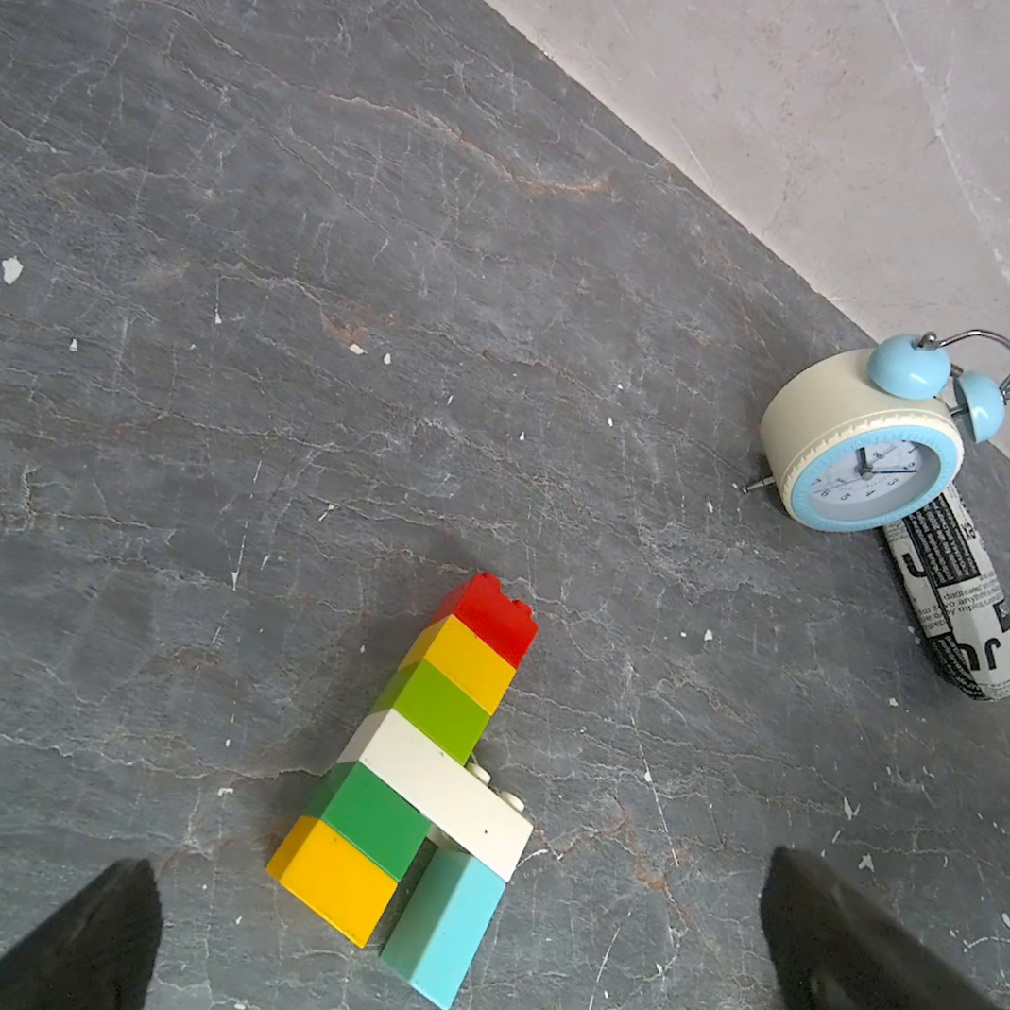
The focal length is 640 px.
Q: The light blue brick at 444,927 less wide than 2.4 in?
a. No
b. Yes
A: b.
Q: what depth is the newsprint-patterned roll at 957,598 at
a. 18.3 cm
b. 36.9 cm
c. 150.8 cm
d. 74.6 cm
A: b.
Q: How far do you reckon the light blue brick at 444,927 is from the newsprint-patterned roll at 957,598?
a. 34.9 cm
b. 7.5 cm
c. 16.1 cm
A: a.
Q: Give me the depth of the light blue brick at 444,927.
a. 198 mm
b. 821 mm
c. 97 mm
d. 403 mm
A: a.
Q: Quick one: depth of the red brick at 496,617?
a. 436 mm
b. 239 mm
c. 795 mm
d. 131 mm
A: b.
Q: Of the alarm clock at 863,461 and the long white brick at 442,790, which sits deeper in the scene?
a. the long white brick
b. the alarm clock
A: b.
